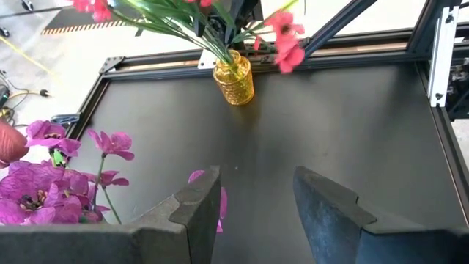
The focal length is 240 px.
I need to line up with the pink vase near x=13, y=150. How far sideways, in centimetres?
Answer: left by 18.1 centimetres
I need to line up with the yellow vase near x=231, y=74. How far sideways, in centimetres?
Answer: left by 2.0 centimetres
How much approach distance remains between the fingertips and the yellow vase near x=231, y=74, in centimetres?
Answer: 35.7 centimetres
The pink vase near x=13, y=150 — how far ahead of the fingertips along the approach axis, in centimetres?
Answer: 6.7 centimetres
